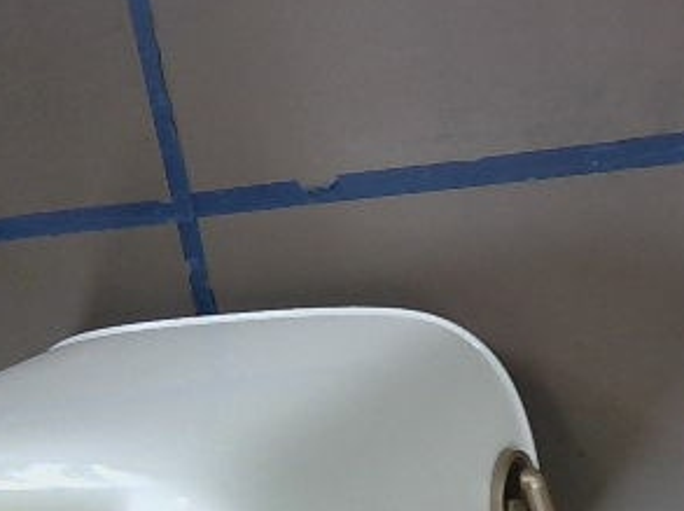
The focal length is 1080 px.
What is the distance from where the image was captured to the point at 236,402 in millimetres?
322

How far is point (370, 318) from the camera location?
0.401 m

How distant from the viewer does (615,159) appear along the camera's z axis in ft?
1.191

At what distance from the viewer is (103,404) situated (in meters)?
0.337

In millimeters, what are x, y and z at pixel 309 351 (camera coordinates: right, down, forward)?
(-11, 32, 367)

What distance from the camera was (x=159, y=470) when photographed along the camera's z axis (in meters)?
0.285

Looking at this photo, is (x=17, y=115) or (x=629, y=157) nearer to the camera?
(x=629, y=157)

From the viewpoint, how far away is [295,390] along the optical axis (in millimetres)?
328

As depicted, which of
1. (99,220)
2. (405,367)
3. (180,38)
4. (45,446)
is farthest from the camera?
(99,220)

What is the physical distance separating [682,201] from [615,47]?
0.056m

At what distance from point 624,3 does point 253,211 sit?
16.6 centimetres

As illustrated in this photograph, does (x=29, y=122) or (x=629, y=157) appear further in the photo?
(x=29, y=122)

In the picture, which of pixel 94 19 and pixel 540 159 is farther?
pixel 94 19

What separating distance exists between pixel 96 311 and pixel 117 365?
0.358 ft

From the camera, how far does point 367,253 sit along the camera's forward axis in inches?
16.42

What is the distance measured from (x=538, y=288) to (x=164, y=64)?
0.170m

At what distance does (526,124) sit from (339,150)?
0.075m

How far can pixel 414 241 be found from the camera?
0.406m

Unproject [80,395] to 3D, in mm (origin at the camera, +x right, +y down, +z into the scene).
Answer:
(-81, 44, 351)

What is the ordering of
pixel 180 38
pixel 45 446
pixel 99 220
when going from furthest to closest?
1. pixel 99 220
2. pixel 180 38
3. pixel 45 446

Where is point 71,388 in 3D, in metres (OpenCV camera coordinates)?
(-0.086, 0.043, 0.363)

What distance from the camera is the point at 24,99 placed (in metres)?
0.476

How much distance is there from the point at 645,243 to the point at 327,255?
0.125m
